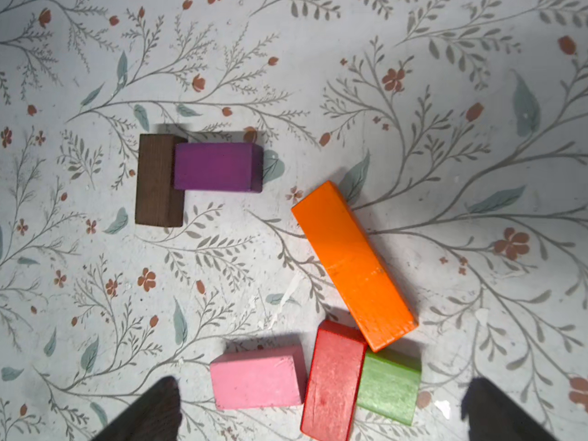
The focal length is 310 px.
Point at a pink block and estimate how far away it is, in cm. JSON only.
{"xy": [259, 377], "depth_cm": 19.0}
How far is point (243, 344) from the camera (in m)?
0.210
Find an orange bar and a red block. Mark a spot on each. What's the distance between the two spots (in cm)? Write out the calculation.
Orange bar: pixel (351, 262), depth ≈ 17.4 cm
Red block: pixel (339, 352), depth ≈ 17.5 cm
Gap across the image ≈ 4.8 cm
Depth gap = 17.5 - 17.4 = 0.1 cm
Straight-line distance = √(gap across the image² + depth gap²) = √(4.8² + 0.1²) = 4.8 cm
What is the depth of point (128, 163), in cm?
24.0
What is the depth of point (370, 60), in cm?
18.6
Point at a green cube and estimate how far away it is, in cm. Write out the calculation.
Location: (391, 369)
Opposite edges: (360, 379), (418, 392)
Span in the image = √((418 - 360)² + (392 - 379)²) = 59 px
Actual span ≈ 3.1 cm
Depth = focal length · actual span / span in the image = 310 · 3.1 / 59 = 16.3 cm
